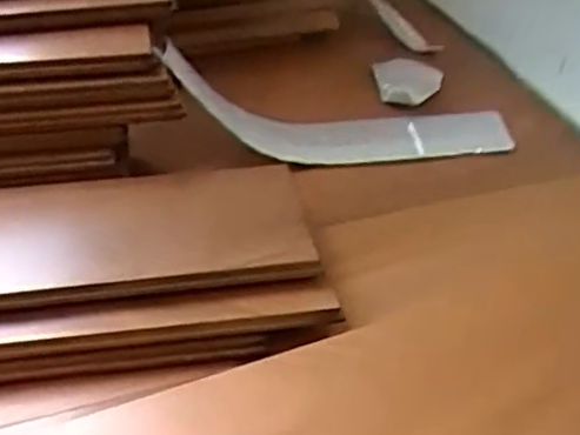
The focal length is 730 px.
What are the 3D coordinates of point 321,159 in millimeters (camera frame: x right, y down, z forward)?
(31, -58, 727)

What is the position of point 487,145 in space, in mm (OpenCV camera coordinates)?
(196, -72, 738)

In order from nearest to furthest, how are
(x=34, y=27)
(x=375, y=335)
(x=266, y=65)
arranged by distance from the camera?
(x=375, y=335), (x=34, y=27), (x=266, y=65)

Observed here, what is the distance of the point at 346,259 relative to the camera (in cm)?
63.2

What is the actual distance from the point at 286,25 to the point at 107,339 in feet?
1.520

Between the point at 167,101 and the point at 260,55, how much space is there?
266 mm

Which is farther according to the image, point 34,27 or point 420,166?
point 420,166

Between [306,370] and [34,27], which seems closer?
[306,370]

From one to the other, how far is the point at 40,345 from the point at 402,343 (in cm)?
25.8

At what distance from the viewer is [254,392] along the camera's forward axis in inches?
19.41

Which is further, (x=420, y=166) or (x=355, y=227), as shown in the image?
(x=420, y=166)

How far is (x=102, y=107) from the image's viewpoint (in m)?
0.624

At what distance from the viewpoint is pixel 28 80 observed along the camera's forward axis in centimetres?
61.5

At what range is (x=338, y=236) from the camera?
65.0 cm

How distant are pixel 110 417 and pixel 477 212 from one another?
36.5 centimetres

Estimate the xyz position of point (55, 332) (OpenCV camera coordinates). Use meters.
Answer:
(-0.169, 0.083, 0.525)

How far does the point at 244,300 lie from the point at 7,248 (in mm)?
200

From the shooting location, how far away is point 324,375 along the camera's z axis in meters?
0.499

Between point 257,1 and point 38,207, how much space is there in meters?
0.381

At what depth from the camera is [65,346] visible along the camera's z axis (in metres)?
0.529

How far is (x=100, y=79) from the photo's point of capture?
62.0 cm

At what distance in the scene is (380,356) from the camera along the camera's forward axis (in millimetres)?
503

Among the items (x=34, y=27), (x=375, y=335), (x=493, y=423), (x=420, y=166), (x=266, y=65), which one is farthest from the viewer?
(x=266, y=65)
